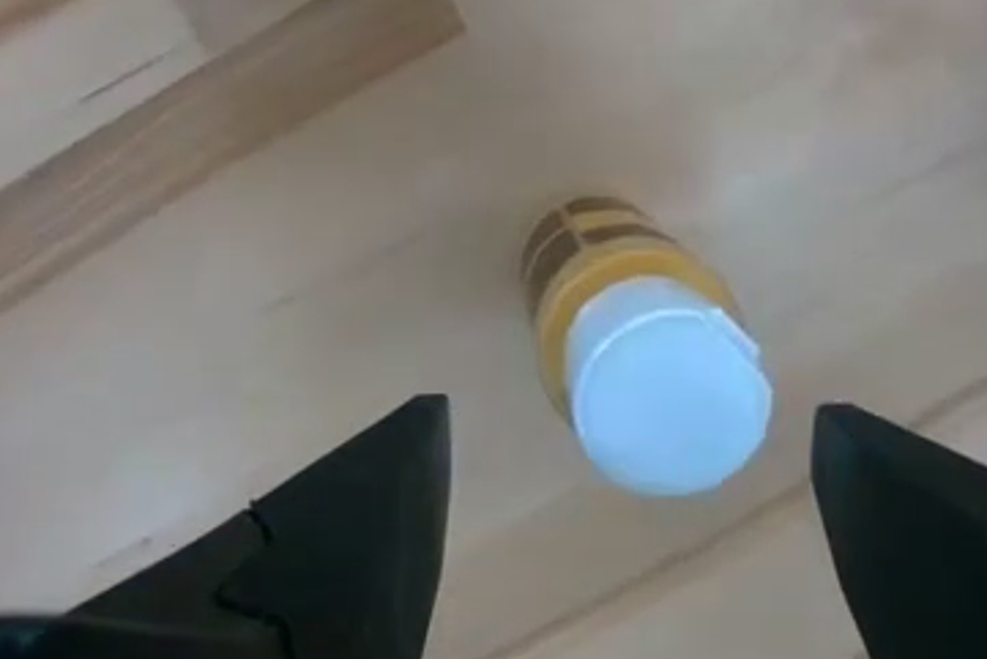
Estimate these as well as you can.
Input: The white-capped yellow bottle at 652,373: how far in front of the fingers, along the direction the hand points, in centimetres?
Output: 1.0 centimetres.
